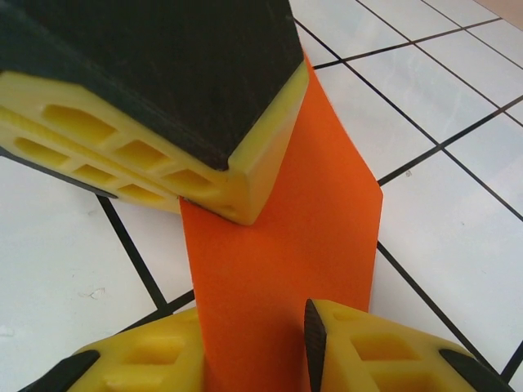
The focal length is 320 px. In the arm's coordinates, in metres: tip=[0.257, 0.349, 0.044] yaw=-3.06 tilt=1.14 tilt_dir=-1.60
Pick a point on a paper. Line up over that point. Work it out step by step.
Paper: at (287, 245)
Where the gripper would land: (268, 318)
Error right in the image ≈ 0.006 m
Error up in the image ≈ 0.023 m
Image right, in the arm's axes = (cos(yaw), sin(yaw)) = (cos(-3.06), sin(-3.06)) = (-0.997, -0.082)
Image up, in the arm's axes = (-sin(yaw), cos(yaw)) = (0.082, -0.997)
Move = error right × image right + error up × image up = 0.006 × (-0.997, -0.082) + 0.023 × (0.082, -0.997) = (-0.004, -0.023) m
Target = tip + move = (0.257, 0.349) + (-0.004, -0.023) = (0.253, 0.326) m
Distance to move = √((-0.004)² + (-0.023)²) = 0.023 m
Lined up to begin with (within 0.02 m)? 0.023 ≥ 0.02, so no
